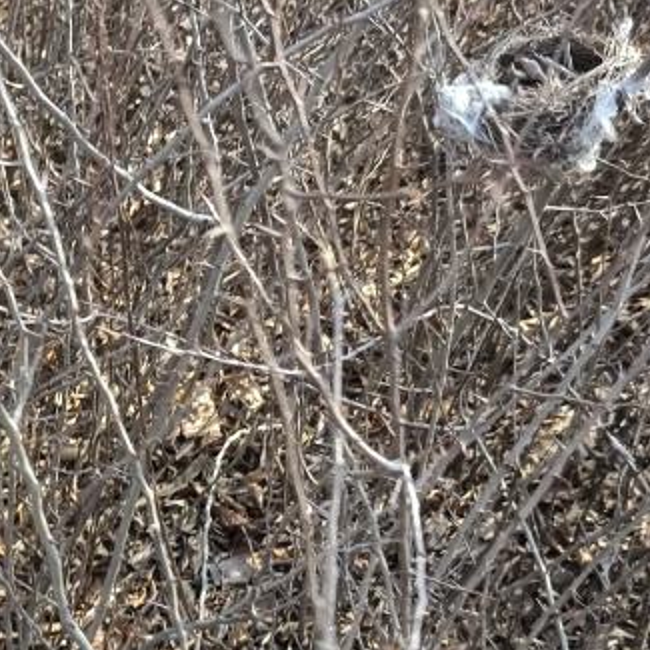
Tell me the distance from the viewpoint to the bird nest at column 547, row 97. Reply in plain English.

The bird nest at column 547, row 97 sits 97.8 centimeters from the camera.

